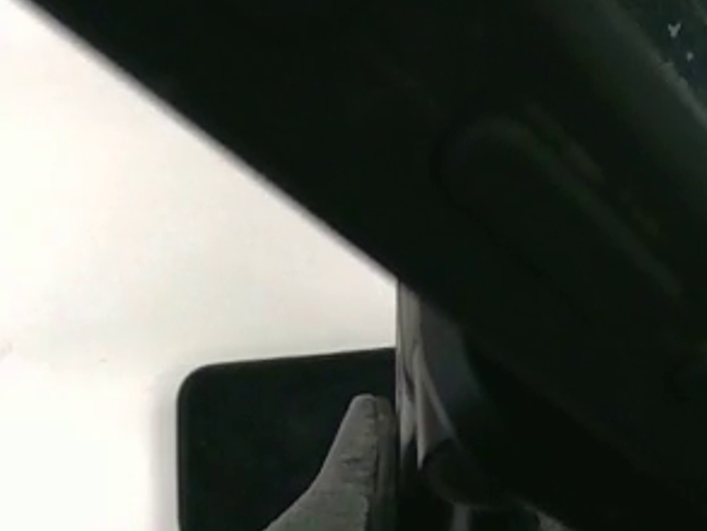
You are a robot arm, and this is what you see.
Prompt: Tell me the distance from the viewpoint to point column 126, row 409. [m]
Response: It's 0.432 metres away.

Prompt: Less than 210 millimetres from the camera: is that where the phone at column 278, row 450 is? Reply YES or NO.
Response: NO

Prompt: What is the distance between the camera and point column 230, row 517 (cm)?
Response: 40.5 centimetres, roughly.

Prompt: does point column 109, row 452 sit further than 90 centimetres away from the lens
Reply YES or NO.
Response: NO

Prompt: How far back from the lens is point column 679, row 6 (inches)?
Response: 2.8 inches, roughly.

